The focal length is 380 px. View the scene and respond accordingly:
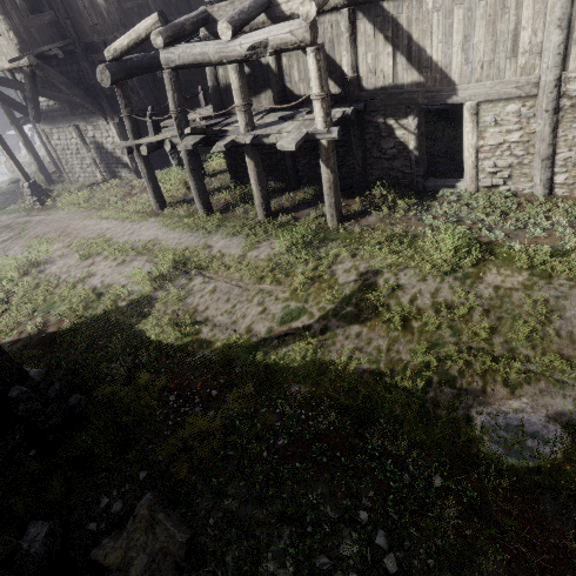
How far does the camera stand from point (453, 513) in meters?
4.94

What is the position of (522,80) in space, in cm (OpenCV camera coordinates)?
(553, -489, 814)

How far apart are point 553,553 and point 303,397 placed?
3.76 m

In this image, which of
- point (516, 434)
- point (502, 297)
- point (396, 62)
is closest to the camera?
point (516, 434)

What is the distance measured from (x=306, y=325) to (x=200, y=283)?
3.33m

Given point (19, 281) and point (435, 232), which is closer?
point (435, 232)

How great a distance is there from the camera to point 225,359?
7638 mm

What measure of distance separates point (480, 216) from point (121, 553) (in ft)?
31.9

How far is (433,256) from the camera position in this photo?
829 centimetres

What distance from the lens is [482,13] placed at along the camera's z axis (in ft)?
25.7

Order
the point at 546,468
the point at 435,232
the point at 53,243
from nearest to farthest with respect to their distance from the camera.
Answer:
the point at 546,468
the point at 435,232
the point at 53,243

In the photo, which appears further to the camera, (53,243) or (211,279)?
(53,243)

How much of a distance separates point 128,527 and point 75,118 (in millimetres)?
17374

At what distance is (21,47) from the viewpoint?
42.6ft

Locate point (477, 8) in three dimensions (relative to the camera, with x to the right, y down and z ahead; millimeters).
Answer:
(4336, -6377, 7837)

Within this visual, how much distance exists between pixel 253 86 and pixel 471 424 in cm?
1099

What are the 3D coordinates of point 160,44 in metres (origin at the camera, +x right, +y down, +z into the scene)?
(-3.35, -6.45, 9.68)

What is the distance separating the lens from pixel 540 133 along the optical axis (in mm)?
8570

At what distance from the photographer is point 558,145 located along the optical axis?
8.61m

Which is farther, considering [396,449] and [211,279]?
[211,279]

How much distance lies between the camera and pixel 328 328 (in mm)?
7530

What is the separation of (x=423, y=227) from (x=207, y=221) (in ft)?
22.1

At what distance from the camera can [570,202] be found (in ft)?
28.8
